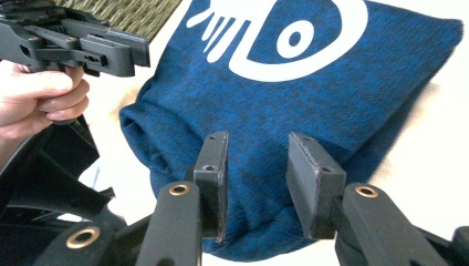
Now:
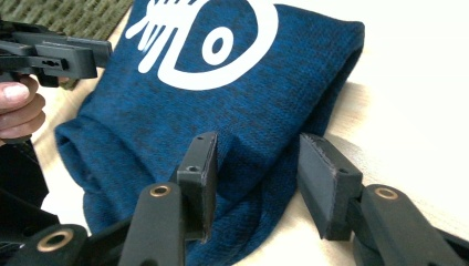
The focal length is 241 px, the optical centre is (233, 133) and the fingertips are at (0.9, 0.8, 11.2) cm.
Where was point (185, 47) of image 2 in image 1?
[258, 39]
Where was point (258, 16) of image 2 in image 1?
[342, 11]
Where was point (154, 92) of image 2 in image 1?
[224, 81]
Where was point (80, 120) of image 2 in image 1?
[142, 104]
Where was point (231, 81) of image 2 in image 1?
[309, 74]
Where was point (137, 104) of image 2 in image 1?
[206, 92]
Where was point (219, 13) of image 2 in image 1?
[298, 7]
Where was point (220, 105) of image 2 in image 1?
[295, 97]
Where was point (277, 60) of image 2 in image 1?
[365, 55]
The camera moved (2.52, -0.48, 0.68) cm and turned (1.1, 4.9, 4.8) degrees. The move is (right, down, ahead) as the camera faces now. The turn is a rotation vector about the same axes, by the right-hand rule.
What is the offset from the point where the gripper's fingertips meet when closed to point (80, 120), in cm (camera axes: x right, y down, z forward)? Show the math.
Match in image 1: (142, 104)
Lens distortion: small
Corrected for the turn = (142, 104) rotated by (-1.1, -4.9, -4.8) degrees = (116, 117)
Disparity in x = 116 − 80 = 36 px
Pixels from centre = 116 − 233 = -117 px
Depth = (focal length × move right − pixels from centre × move ahead) ÷ disparity = (241 × 2.52 − (-117) × 0.68) ÷ 36 = (607.32 − (-79.56)) ÷ 36 = 686.88 ÷ 36 = 19.1 cm
Right of the camera ≈ -12.3 cm
Down from the camera ≈ -1.1 cm
From the fingertips = (right, down, depth) − fingertips = (-12.3, -1.1, 19.1) − (0.9, 0.8, 11.2) = (-13.2, -1.9, 7.9) cm
Would the fingertips close on that exact spot? no
